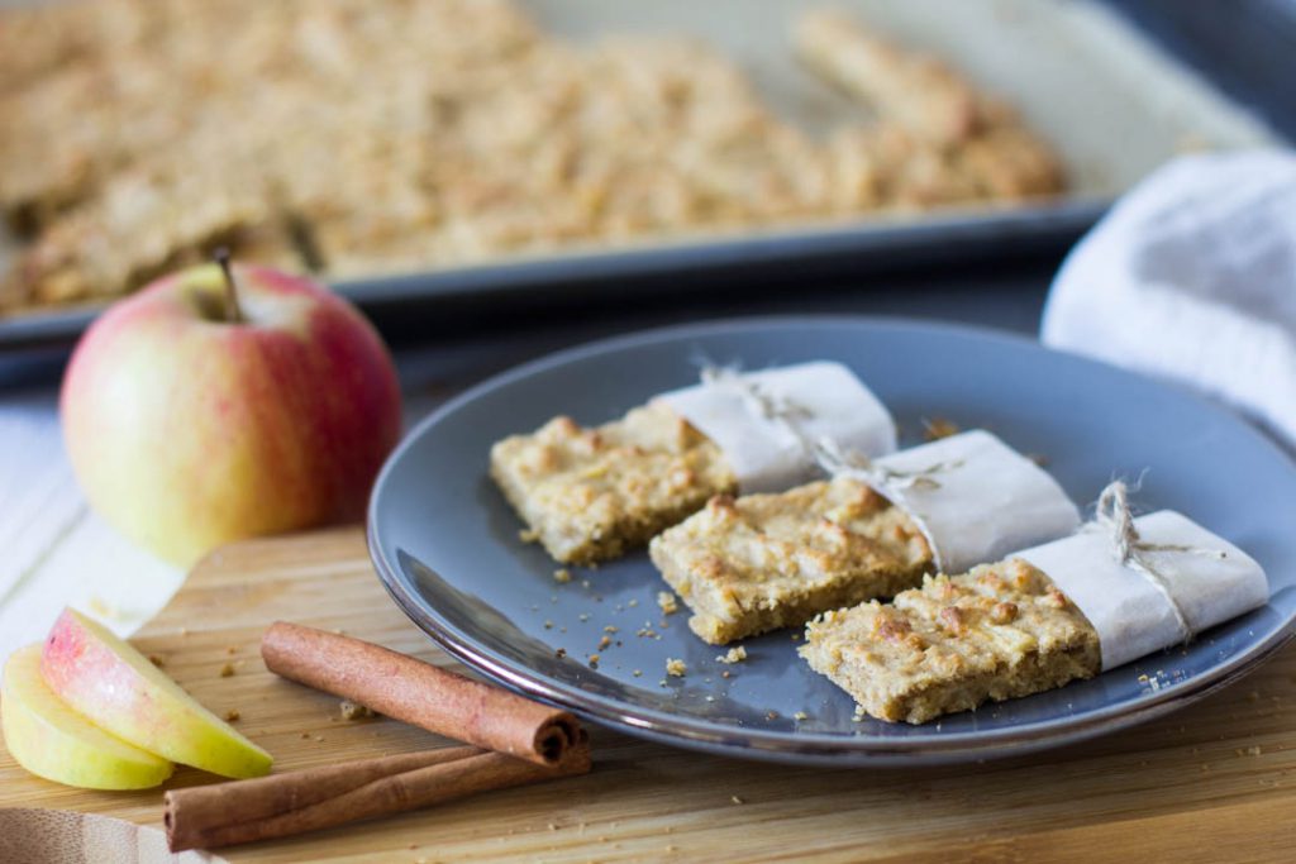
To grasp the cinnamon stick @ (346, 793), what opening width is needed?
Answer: 1.0 centimeters
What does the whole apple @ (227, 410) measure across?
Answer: 7.8 centimeters
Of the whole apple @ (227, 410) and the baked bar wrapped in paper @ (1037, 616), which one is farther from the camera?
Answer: The whole apple
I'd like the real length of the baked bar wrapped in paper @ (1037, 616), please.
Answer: 8.8 centimeters
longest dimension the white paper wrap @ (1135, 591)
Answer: 5.0 centimeters
